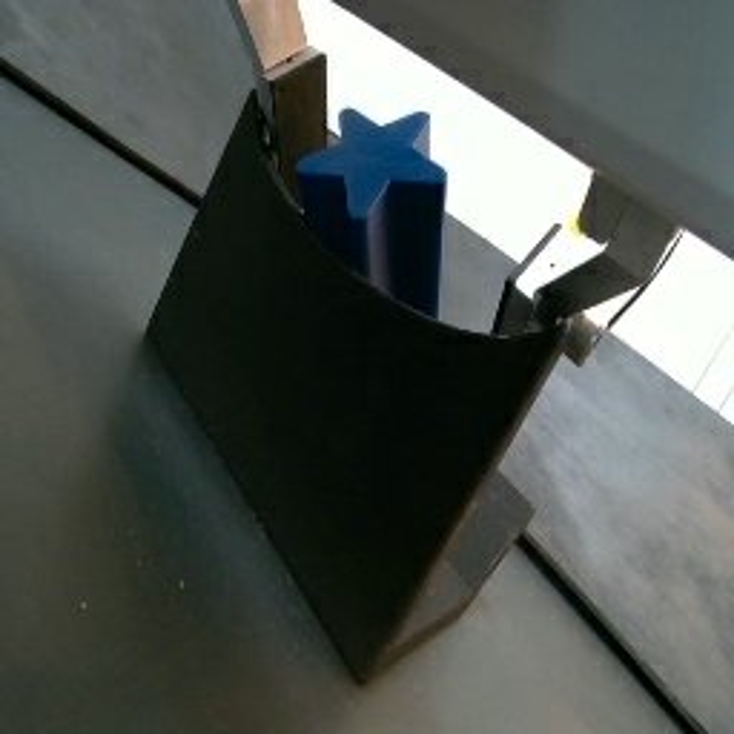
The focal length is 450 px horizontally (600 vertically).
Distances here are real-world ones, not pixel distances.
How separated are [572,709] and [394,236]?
5.77 inches

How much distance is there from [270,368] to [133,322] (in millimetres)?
66

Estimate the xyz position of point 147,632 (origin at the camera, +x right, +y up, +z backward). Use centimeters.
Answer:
(-3.6, -3.4, -7.7)

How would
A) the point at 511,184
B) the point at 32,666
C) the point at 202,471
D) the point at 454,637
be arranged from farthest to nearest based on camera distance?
the point at 511,184, the point at 454,637, the point at 202,471, the point at 32,666

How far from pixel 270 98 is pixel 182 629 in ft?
0.364

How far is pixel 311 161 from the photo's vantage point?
13.0cm

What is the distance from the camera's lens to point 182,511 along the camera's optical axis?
4.14 inches

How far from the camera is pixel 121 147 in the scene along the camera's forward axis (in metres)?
0.367

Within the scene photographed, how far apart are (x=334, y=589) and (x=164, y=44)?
1.415 feet

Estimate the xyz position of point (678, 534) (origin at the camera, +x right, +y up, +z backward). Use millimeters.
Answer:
(216, -83, -300)

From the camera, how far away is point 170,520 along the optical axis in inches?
3.98

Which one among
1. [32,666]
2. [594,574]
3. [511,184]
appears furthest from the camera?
[511,184]

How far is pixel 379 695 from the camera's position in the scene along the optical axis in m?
0.103

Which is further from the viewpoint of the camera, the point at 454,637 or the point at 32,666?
the point at 454,637

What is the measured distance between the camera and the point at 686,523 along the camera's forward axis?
305 mm

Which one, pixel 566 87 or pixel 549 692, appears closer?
pixel 566 87

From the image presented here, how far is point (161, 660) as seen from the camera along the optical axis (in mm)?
75

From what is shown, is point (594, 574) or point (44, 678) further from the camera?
point (594, 574)

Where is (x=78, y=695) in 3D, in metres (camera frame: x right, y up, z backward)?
(-0.039, -0.034, -0.063)

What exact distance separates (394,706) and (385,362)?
0.060m

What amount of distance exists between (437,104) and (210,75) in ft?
1.063

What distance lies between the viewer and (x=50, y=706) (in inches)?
2.35

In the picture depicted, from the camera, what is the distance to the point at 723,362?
0.415m
